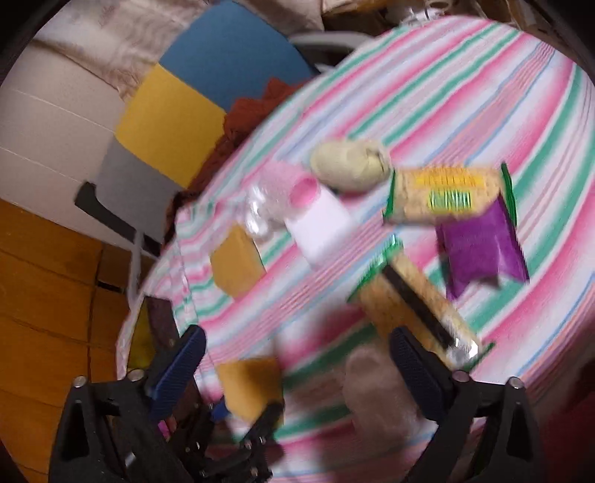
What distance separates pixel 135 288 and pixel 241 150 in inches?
32.06

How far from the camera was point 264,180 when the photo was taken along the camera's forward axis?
233mm

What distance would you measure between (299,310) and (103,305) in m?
1.42

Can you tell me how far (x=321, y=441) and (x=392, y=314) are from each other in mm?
129

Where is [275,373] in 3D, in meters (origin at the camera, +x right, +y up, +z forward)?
(-0.019, -0.106, 0.194)

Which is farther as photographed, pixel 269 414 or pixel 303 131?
pixel 303 131

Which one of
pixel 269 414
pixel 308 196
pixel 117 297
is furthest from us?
pixel 117 297

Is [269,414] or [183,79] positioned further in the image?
[183,79]

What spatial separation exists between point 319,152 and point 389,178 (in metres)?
0.07

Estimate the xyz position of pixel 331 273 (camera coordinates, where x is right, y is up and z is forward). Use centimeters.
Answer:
(3.1, -1.3, 20.2)

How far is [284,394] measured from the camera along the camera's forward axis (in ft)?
0.62

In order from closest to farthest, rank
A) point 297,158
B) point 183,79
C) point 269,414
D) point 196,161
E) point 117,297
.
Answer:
point 269,414 → point 297,158 → point 183,79 → point 196,161 → point 117,297

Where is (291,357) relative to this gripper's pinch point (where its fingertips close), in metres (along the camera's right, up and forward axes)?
(-0.006, -0.055, 0.070)

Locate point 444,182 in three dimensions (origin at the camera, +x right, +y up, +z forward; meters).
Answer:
(0.111, 0.058, 0.138)

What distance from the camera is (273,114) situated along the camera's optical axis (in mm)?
339

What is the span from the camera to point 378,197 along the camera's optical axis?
0.634 feet

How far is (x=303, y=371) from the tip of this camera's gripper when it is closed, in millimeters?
85

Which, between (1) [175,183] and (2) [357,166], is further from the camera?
(1) [175,183]

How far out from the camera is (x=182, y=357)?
0.08 meters

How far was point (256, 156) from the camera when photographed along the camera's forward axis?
0.34m

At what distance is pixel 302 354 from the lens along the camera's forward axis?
0.19 metres

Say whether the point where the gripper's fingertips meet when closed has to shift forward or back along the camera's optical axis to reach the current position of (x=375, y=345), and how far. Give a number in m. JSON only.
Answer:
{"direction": "forward", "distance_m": 0.027}

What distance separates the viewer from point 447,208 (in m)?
0.13

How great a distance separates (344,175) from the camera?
18.2cm

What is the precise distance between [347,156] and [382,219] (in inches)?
2.42

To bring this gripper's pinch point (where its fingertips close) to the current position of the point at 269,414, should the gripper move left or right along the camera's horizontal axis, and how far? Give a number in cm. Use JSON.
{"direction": "left", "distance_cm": 2.5}

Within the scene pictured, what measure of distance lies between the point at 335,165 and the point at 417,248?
96 millimetres
